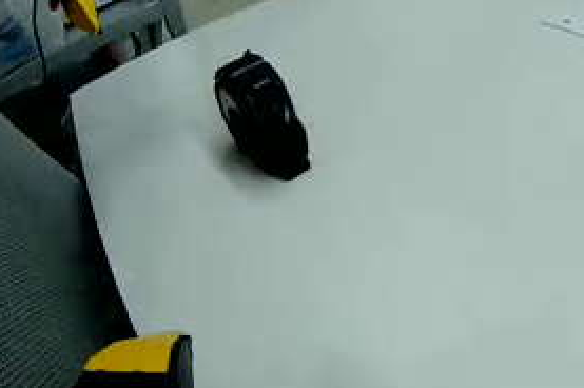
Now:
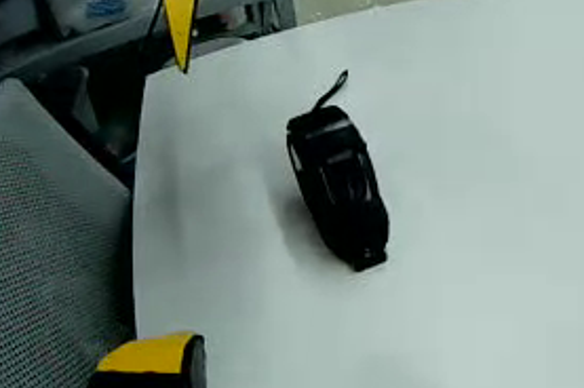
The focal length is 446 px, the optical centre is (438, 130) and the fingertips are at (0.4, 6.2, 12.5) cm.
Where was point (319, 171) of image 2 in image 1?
[246, 98]
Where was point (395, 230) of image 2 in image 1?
[311, 149]
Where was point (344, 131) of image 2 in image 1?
[262, 66]
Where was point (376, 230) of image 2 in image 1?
[298, 146]
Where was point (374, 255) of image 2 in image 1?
[298, 165]
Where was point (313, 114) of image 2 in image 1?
[235, 62]
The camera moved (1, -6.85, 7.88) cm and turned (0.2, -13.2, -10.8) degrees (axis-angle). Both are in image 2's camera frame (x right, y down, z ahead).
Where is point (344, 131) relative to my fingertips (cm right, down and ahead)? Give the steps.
Same point in image 1: (262, 66)
Lens distortion: too large to triangulate
Estimated depth ≈ 27.8 cm
Right of the camera = (x − centre x) × depth / focal length = (344 − 438) × 27.8 / 446 = -5.9 cm
Down from the camera = (y − centre y) × depth / focal length = (131 − 130) × 27.8 / 446 = 0.1 cm
Offset = (right, down, depth) − fingertips = (-5.9, 0.1, 27.8) − (0.4, 6.2, 12.5) = (-6.3, -6.1, 15.3) cm
Between the fingers? no
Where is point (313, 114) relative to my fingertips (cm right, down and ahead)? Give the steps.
Same point in image 1: (235, 62)
Lens distortion: too large to triangulate
Estimated depth ≈ 29.7 cm
Right of the camera ≈ -8.6 cm
Down from the camera ≈ -1.1 cm
Offset = (right, down, depth) − fingertips = (-8.6, -1.1, 29.7) − (0.4, 6.2, 12.5) = (-9.0, -7.3, 17.2) cm
Between the fingers? no
